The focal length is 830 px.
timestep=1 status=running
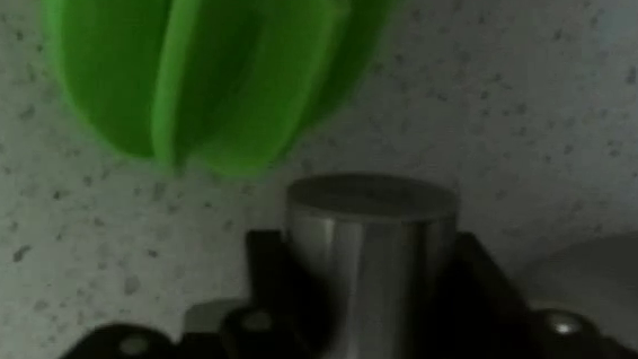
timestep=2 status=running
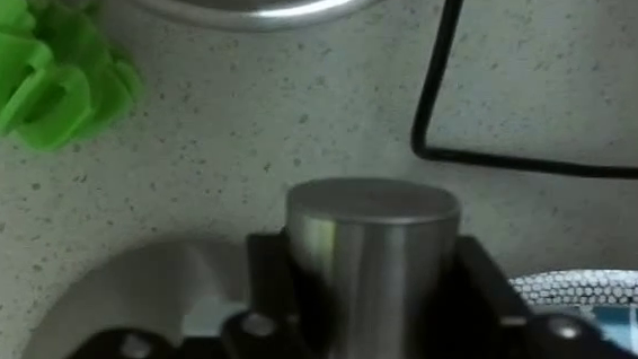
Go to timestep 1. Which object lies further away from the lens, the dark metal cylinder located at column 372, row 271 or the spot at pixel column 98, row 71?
the dark metal cylinder located at column 372, row 271
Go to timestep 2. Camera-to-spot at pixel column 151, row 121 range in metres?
I'd estimate 0.343m.
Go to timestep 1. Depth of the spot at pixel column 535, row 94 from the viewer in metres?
That's 0.210m.
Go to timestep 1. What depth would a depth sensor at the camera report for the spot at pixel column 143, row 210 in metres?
About 0.175m from the camera.
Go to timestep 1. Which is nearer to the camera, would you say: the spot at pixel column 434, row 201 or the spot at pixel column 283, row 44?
The spot at pixel column 283, row 44 is in front.
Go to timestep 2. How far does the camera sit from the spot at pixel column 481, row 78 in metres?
Maybe 0.411m.
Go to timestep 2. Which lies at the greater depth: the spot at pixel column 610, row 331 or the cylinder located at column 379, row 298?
It would be the spot at pixel column 610, row 331.
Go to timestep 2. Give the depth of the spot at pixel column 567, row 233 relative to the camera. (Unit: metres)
0.495m, roughly.
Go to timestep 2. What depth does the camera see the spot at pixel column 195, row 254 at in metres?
Approximately 0.368m.
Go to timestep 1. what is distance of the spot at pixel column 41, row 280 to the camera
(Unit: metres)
Roughly 0.169m.
